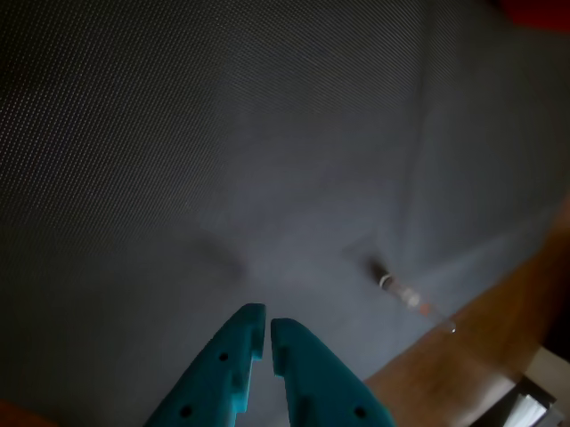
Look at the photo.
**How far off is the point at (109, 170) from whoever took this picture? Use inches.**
~4.6 in

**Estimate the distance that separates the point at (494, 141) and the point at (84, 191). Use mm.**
~222 mm

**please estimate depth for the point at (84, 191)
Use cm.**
~11.8 cm

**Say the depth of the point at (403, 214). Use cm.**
~18.6 cm

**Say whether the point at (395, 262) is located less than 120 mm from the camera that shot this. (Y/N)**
N

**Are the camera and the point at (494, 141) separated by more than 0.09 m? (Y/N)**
Y

